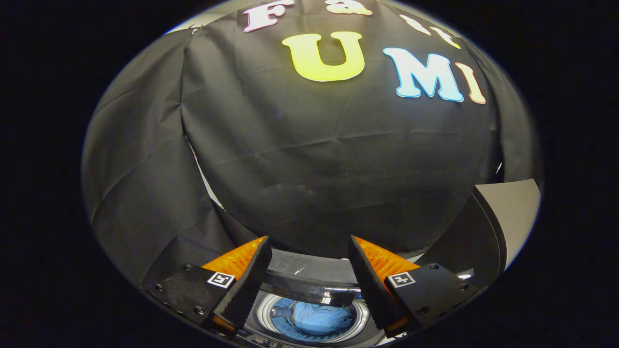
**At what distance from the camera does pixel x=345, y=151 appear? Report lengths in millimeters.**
It's 633 millimeters away.

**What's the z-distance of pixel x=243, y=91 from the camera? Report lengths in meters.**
It's about 0.483 meters away.

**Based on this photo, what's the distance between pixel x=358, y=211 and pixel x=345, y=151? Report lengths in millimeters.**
Approximately 352 millimeters.

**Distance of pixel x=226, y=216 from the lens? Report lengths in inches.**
Roughly 26.1 inches.

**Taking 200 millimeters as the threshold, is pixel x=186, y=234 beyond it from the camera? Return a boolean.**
true

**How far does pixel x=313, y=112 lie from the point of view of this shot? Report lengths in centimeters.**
Around 56.2 centimeters.

